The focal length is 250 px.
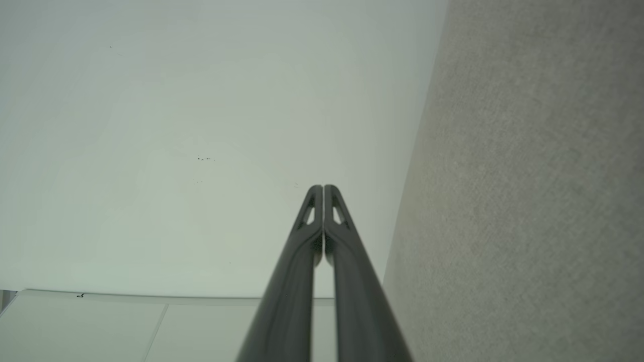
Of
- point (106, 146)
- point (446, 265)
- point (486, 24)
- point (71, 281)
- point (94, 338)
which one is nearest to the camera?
point (486, 24)

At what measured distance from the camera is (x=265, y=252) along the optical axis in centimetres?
81.2

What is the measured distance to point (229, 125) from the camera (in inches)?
23.97

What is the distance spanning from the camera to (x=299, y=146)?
0.639 meters

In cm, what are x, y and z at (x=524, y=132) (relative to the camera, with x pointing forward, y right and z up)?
(16.6, 14.1, 3.1)

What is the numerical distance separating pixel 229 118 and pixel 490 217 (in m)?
0.570

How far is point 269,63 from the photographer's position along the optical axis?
532 mm

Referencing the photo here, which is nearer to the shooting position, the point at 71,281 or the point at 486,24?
the point at 486,24

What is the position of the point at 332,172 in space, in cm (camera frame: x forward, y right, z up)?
(68.0, 3.1, 1.6)

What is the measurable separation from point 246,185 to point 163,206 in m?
0.281

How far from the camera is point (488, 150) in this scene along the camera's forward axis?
0.665 ft

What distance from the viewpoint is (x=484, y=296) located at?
20.8cm

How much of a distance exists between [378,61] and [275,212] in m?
0.489

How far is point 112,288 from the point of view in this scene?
949mm

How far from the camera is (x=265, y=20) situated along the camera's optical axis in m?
0.486

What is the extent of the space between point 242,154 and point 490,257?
1.917ft

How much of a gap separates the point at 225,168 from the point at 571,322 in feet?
2.247

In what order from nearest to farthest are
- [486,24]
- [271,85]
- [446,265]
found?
[486,24]
[446,265]
[271,85]

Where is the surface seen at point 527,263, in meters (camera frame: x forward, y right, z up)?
(0.164, 0.143, -0.059)

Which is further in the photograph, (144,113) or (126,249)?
(126,249)

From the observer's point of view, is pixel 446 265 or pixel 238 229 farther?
pixel 238 229

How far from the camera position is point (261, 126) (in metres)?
0.612

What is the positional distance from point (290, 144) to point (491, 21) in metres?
0.493
